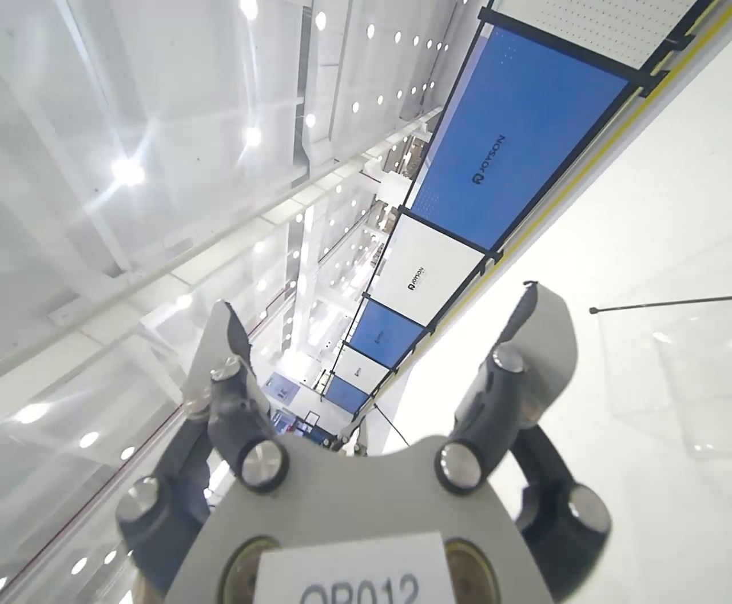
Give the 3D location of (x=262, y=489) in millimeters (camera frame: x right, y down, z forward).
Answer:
(-25, 43, 53)

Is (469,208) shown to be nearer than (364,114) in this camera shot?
Yes

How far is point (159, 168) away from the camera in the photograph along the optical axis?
9.923 feet

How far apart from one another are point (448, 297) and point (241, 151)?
11.964 feet

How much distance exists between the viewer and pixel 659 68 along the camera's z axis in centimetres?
122.6

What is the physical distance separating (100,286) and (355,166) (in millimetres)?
4744

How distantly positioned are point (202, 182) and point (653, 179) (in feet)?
14.86

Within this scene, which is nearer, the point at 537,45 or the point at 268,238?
the point at 537,45

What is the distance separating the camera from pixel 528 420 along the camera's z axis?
0.07 meters

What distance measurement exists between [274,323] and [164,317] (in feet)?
6.78

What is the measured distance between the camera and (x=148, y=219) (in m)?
3.27

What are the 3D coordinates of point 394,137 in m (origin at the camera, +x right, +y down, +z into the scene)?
(0.246, -3.358, 5.817)

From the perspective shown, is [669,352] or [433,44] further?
[433,44]

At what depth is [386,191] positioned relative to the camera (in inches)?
224.30

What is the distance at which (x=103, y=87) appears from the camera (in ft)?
7.39

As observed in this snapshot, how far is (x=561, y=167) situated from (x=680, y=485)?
1989 mm

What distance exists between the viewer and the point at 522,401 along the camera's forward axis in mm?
69

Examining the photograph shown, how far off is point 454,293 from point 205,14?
3.81 m

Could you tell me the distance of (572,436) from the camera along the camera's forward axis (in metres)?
0.22

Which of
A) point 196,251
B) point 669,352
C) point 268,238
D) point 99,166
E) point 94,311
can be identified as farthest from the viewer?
point 268,238

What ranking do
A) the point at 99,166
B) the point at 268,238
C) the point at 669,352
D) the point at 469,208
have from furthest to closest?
the point at 268,238, the point at 99,166, the point at 469,208, the point at 669,352

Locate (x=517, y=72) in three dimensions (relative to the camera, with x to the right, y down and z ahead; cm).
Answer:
(75.0, -118.2, 142.7)

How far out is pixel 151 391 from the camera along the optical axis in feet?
13.72
